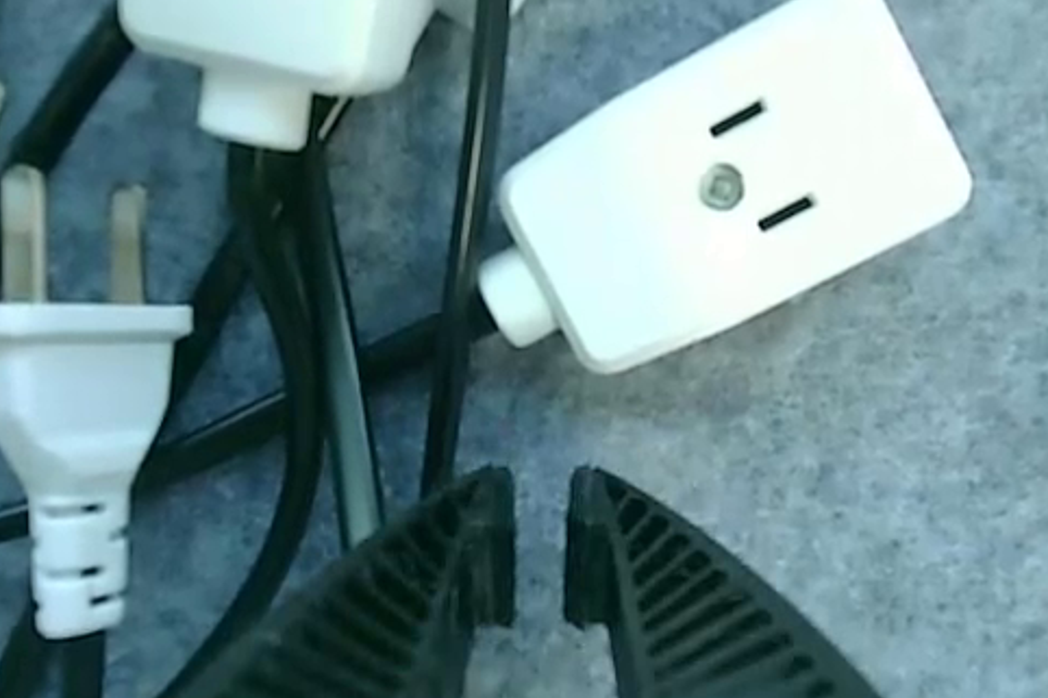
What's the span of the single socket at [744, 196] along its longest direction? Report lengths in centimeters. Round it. 6 centimeters.
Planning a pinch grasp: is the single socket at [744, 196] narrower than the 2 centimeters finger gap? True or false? False.
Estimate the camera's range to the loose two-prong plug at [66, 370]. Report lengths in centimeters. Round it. 11 centimeters.
